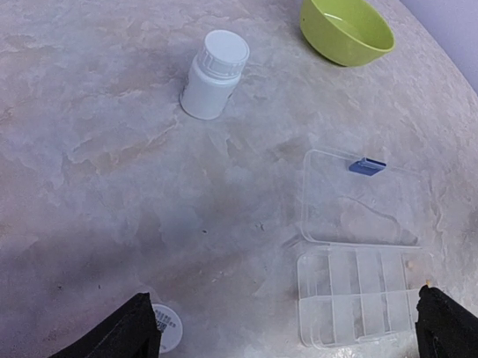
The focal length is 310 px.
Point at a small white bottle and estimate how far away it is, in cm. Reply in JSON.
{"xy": [214, 76], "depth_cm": 17.6}
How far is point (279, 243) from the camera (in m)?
0.194
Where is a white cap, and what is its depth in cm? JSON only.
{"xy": [224, 52], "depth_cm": 17.0}
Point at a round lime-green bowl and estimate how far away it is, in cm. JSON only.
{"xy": [339, 34], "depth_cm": 26.6}
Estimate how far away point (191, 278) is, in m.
0.159
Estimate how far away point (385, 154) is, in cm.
28.6
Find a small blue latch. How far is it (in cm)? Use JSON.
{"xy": [366, 166], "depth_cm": 24.0}
